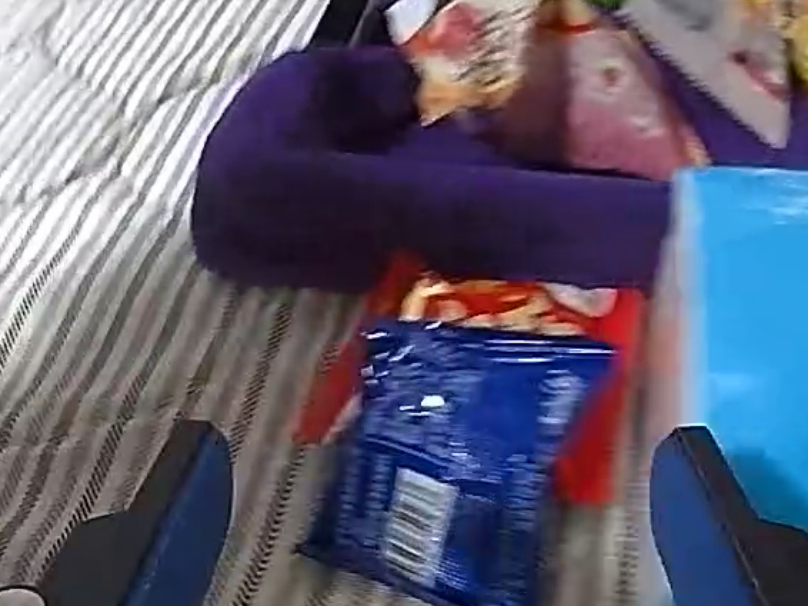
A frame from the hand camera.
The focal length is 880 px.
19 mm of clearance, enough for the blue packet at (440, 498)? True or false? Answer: false
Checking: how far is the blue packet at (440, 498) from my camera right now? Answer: About 167 mm.
